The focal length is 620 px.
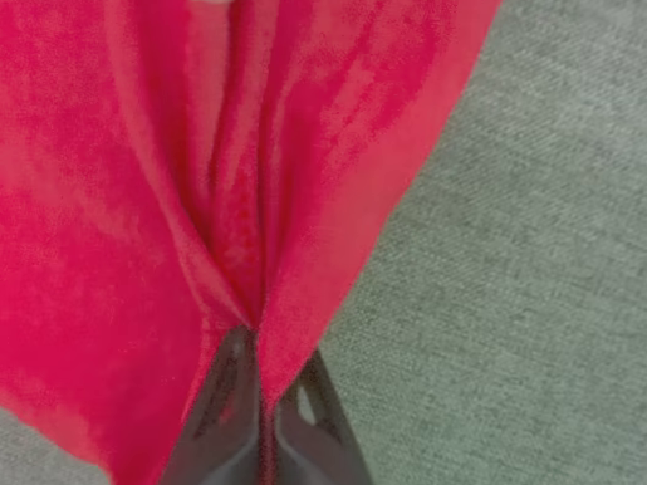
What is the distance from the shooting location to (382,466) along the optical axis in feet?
0.419

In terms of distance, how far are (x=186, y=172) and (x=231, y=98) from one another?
0.050 ft

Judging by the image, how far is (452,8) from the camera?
10.7 centimetres

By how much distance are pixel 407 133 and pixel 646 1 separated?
0.051 m

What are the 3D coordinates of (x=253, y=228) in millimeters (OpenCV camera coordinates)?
(-13, -2, 108)

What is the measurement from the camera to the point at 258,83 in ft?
0.349

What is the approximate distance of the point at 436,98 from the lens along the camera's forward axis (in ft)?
0.358

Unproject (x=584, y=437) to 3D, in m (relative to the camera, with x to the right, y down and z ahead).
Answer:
(0.050, 0.038, 0.126)

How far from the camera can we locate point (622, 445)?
0.127 meters

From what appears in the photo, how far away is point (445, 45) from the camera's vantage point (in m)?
0.108

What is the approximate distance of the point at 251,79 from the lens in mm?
106

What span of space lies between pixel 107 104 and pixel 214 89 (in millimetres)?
21

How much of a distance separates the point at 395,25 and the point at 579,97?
0.121 ft

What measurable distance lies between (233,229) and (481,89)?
0.171ft

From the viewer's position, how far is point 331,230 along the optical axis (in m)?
0.104

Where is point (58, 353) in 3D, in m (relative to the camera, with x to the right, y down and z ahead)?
(-0.052, 0.022, 0.117)

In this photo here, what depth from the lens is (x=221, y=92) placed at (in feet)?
0.348
